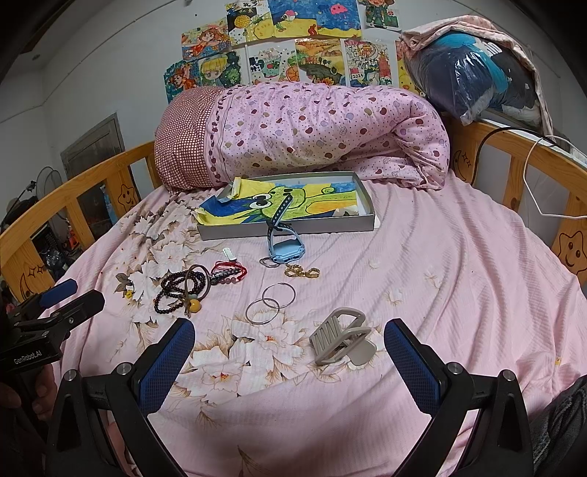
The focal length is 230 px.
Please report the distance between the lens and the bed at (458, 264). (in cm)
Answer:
approximately 27.0 centimeters
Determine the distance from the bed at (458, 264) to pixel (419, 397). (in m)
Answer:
approximately 0.293 meters
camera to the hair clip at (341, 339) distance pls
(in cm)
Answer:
approximately 18.6 centimeters
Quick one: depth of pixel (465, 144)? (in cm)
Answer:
approximately 44.4 centimeters
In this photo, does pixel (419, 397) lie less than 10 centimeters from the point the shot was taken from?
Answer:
yes
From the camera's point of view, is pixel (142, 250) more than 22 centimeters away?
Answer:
yes
